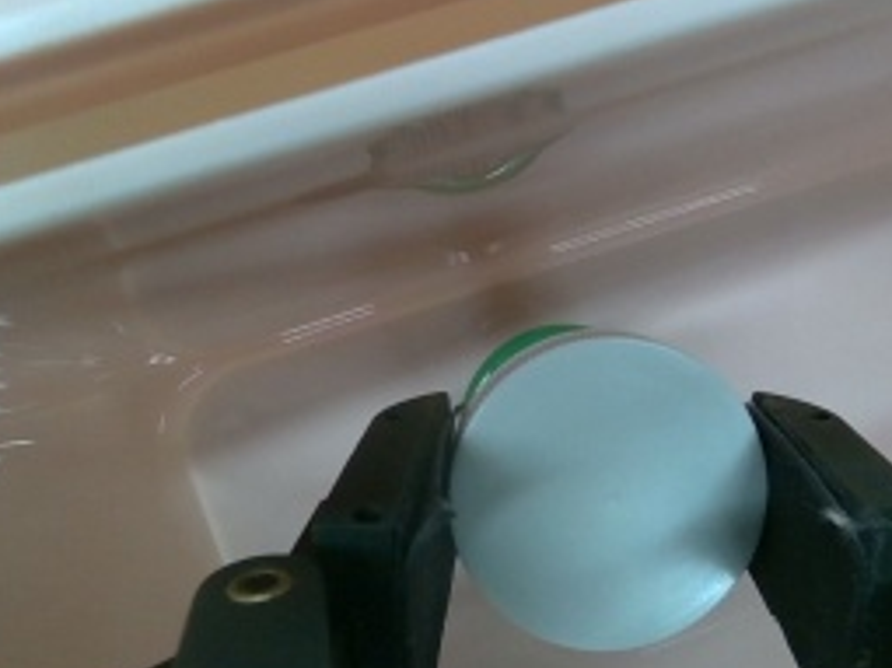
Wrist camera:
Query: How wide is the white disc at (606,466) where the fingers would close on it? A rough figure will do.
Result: Approx. 4cm
